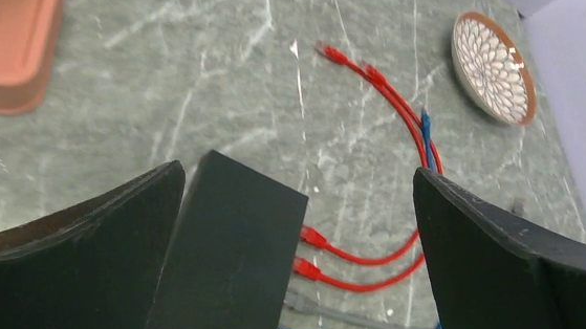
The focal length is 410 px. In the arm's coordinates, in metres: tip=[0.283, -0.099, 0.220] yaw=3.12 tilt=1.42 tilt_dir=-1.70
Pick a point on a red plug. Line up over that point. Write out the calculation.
Red plug: at (306, 269)
Spot straight below the gripper: (146, 262)
Offset right in the image ≈ 0.130 m
Offset up in the image ≈ 0.007 m
Image right, in the arm's axes = (cos(yaw), sin(yaw)) = (cos(3.12), sin(3.12)) = (-1.000, 0.022)
Image up, in the arm's axes = (-sin(yaw), cos(yaw)) = (-0.022, -1.000)
Move = offset right × image right + offset up × image up = 0.130 × (-1.000, 0.022) + 0.007 × (-0.022, -1.000) = (-0.130, -0.004) m
New position = tip + move = (0.283, -0.099) + (-0.130, -0.004) = (0.153, -0.103) m
Distance to move = √((-0.130)² + (-0.004)²) = 0.130 m
Already lined up (within 0.02 m)? 0.130 ≥ 0.02, so no
